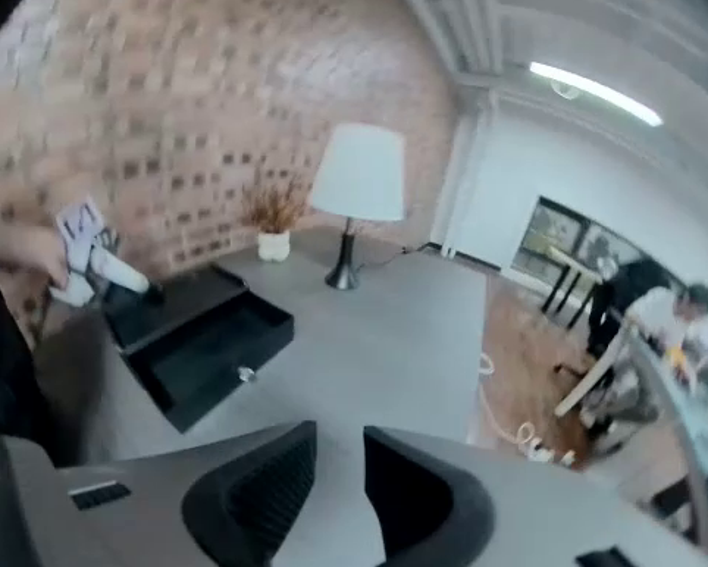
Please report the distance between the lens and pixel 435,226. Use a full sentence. The depth of pixel 435,226 is 348.2 cm.
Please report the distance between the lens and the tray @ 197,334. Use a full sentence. The depth of the tray @ 197,334 is 35.3 cm.
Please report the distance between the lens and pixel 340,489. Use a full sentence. The depth of pixel 340,489 is 18.1 cm.
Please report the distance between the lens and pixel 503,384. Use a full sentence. The depth of pixel 503,384 is 129.0 cm.
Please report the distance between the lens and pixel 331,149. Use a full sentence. The depth of pixel 331,149 is 42.7 cm.
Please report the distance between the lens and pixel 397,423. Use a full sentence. The depth of pixel 397,423 is 26.6 cm.
